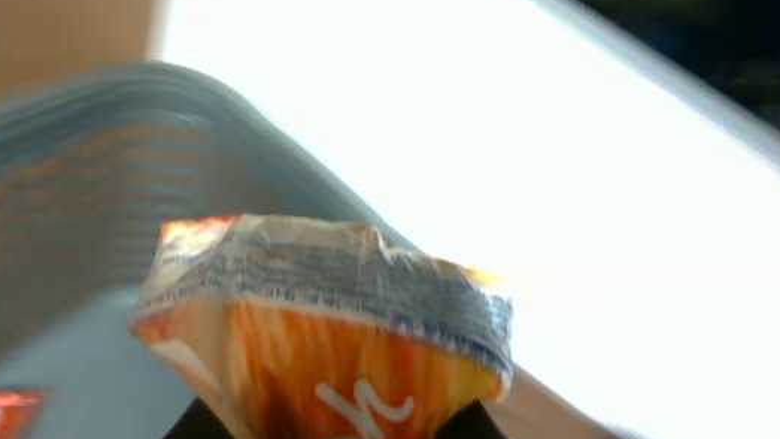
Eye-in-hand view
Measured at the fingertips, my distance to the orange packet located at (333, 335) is 3.3 centimeters.
